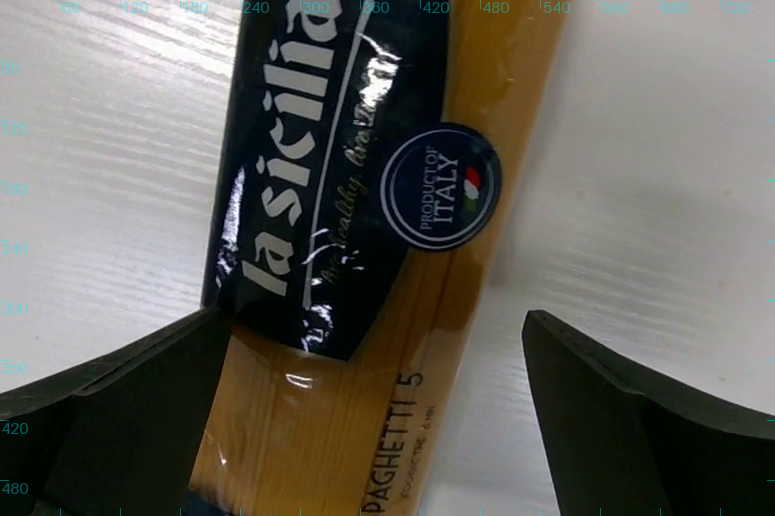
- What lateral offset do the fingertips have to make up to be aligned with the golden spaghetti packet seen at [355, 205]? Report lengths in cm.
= 0.4 to the left
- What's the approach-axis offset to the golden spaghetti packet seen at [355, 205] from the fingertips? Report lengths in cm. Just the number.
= 1.3
